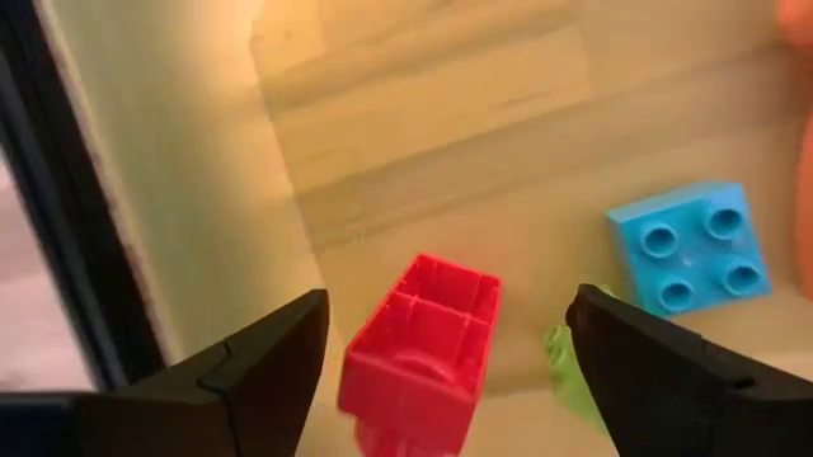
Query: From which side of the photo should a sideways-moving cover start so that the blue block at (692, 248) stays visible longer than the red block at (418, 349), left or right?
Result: left
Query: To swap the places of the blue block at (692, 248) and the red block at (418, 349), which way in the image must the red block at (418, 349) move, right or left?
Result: right
